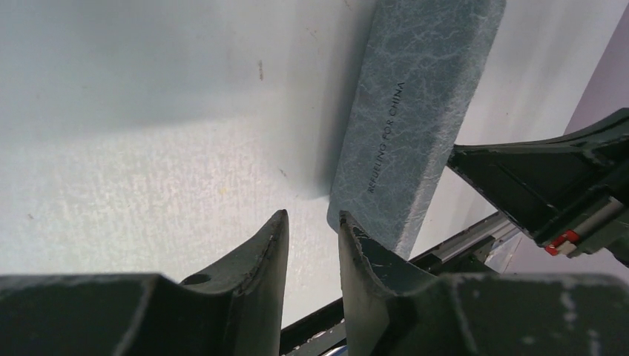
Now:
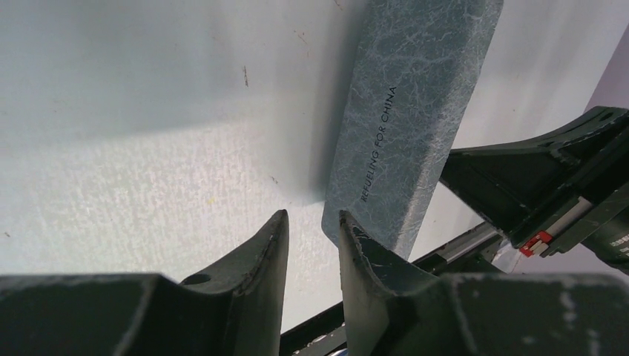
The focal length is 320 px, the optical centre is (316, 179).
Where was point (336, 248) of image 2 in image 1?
[338, 245]
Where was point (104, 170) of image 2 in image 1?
[125, 156]
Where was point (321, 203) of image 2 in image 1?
[326, 197]
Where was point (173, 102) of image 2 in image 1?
[193, 92]
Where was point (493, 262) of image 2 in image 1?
[486, 263]
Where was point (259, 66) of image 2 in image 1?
[273, 61]
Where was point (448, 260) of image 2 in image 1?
[443, 260]
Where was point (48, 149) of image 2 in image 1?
[74, 133]
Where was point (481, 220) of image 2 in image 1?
[477, 221]
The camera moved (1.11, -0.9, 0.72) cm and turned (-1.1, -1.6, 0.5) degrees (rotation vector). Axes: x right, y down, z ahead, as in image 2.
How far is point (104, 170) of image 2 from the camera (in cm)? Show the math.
In image 1: (125, 156)
Lens distortion: small
Corrected for the turn = (125, 156) rotated by (1.1, 1.6, -0.5) degrees = (136, 152)
Shift in x = 136 - 104 = 32 px
Pixels from centre = 136 - 316 = -180 px
Depth = (focal length × move right - pixels from centre × move ahead) / shift = (320 × 1.11 - (-180) × 0.72) / 32 = (355.2 - (-129.6)) / 32 = 484.8 / 32 = 15.2 cm
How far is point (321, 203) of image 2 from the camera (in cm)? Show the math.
In image 1: (326, 197)
Lens distortion: small
Corrected for the turn = (326, 197) rotated by (1.1, 1.6, -0.5) degrees = (335, 191)
Shift in x = 335 - 321 = 14 px
Pixels from centre = 335 - 316 = 19 px
Depth = (focal length × move right - pixels from centre × move ahead) / shift = (320 × 1.11 - 19 × 0.72) / 14 = (355.2 - 13.68) / 14 = 341.52 / 14 = 24.4 cm
